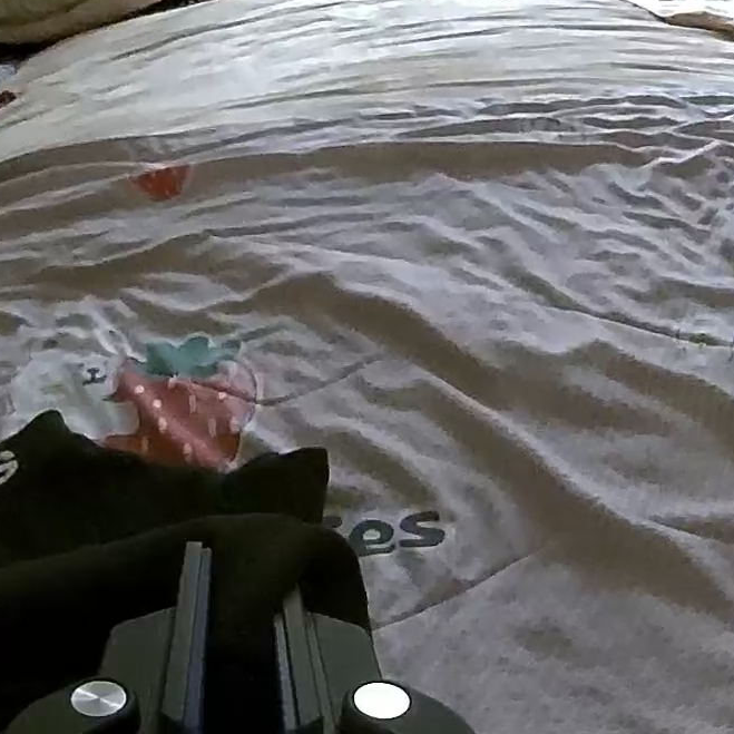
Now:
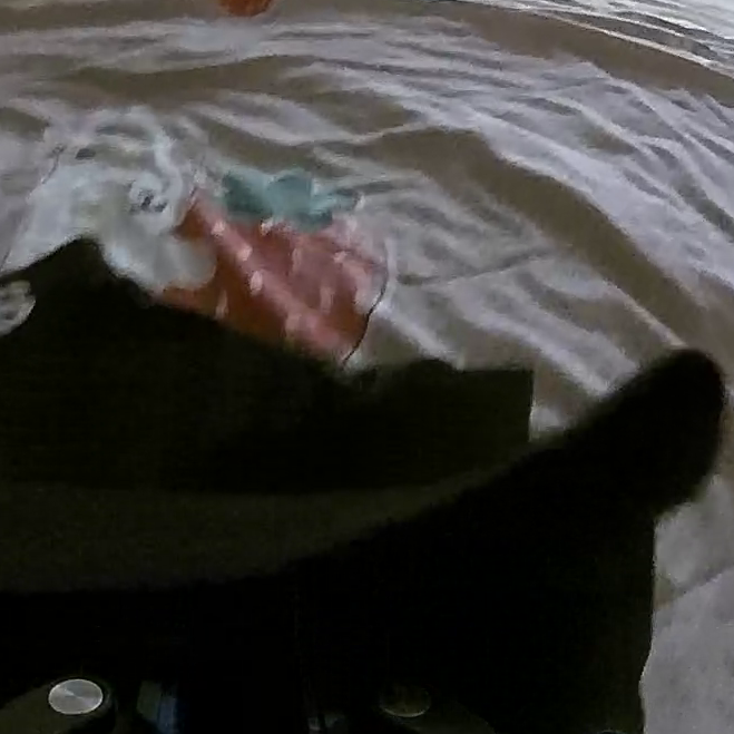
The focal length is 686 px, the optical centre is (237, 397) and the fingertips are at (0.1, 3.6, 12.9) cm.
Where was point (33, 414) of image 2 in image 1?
[23, 533]
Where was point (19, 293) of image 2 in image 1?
[7, 457]
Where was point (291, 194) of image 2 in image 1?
[192, 353]
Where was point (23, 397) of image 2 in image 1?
[16, 523]
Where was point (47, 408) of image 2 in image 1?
[31, 528]
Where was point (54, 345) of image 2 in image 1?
[33, 487]
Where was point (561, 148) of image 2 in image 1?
[401, 265]
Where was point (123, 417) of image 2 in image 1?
[78, 526]
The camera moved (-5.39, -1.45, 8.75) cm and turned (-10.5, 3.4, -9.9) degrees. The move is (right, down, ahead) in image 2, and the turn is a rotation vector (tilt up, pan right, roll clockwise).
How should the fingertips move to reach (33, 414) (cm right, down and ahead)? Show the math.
In image 1: (23, 533)
Lens distortion: too large to triangulate
Depth ≈ 17.9 cm
Right of the camera ≈ -5.5 cm
Down from the camera ≈ 0.5 cm
From the fingertips = (right, down, depth) − fingertips = (-5.5, 0.5, 17.9) − (0.1, 3.6, 12.9) = (-5.6, -3.1, 5.0) cm
Between the fingers? no
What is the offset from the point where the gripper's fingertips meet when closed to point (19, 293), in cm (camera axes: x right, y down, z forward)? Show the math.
In image 1: (7, 457)
Lens distortion: too large to triangulate
Depth ≈ 21.3 cm
Right of the camera ≈ -7.1 cm
Down from the camera ≈ -3.4 cm
From the fingertips = (right, down, depth) − fingertips = (-7.1, -3.4, 21.3) − (0.1, 3.6, 12.9) = (-7.2, -7.0, 8.4) cm
Between the fingers? no
